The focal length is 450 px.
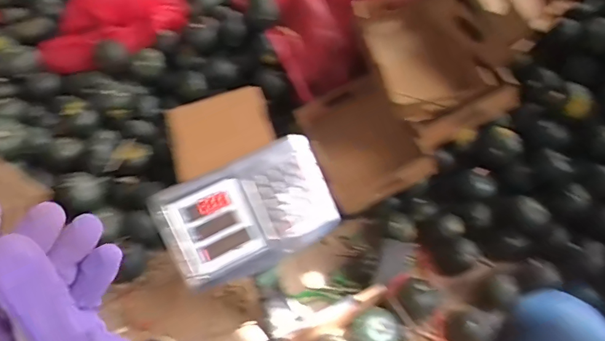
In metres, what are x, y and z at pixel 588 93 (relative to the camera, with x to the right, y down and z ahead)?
(0.605, -0.162, 0.946)

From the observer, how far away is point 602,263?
33.52 inches

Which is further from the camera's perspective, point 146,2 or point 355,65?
point 146,2

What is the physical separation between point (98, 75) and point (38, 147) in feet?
0.83

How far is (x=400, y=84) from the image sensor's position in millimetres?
1203

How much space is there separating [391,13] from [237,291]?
756 millimetres

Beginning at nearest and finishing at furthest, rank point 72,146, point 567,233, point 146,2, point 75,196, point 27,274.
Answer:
1. point 27,274
2. point 567,233
3. point 75,196
4. point 72,146
5. point 146,2

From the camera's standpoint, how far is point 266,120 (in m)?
1.07

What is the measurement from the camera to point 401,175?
0.99 m

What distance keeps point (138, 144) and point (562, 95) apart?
0.97 metres

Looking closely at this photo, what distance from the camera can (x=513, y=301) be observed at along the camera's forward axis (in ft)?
2.85

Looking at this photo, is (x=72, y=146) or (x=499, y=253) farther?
(x=72, y=146)

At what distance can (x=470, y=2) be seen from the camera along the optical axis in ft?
3.11

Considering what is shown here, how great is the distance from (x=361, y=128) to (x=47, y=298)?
33.68 inches

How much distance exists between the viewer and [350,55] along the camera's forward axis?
1.04 m

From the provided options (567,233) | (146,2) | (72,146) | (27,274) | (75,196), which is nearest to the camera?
(27,274)

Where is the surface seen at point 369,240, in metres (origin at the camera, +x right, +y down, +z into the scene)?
(0.158, 0.165, 1.058)

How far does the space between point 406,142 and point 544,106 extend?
0.34 metres

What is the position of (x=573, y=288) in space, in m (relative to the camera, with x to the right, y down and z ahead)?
(0.527, 0.228, 0.868)

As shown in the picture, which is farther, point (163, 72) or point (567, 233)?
point (163, 72)

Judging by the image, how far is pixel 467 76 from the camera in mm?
1016

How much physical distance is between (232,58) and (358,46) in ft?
1.14

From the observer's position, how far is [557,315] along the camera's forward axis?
45.9 cm
